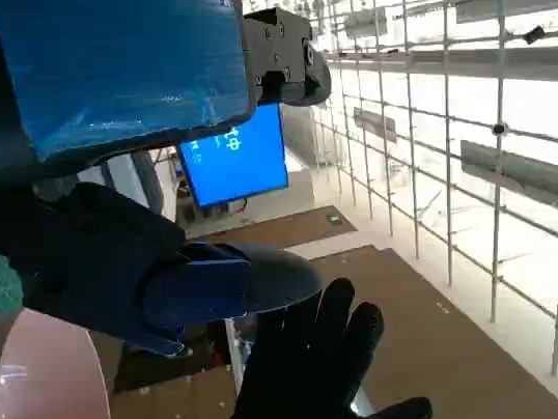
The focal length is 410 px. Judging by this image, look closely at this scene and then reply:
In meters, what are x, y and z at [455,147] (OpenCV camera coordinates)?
(1.434, -0.503, 3.359)

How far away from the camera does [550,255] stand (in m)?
2.774

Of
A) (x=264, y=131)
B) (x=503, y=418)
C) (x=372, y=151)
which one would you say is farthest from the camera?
(x=372, y=151)

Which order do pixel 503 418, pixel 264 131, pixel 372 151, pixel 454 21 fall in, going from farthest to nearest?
1. pixel 372 151
2. pixel 454 21
3. pixel 503 418
4. pixel 264 131

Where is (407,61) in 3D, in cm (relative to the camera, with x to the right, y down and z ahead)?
(111.0, -128.5, 355.2)

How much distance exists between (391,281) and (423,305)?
13.91 inches

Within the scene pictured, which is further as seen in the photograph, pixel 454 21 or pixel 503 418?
pixel 454 21

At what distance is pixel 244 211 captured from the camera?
4.463 m

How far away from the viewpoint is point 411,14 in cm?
337.7

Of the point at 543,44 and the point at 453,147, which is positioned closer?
the point at 543,44

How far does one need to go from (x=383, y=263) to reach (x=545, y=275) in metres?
1.158

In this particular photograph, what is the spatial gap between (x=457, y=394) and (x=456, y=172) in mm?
1796

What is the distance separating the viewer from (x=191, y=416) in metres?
2.261

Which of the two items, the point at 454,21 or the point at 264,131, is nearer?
the point at 264,131

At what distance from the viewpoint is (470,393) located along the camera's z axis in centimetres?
229.1

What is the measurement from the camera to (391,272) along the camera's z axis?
11.223 ft

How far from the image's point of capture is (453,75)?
121.30 inches

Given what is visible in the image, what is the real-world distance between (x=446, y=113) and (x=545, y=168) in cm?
92.5

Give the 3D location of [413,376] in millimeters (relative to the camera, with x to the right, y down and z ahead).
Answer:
(780, 976, 2421)

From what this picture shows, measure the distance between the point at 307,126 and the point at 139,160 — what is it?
3.944m

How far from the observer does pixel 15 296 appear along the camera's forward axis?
44.0 centimetres

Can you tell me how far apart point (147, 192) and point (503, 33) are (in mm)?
2490

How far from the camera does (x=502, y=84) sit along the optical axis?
2.723 m
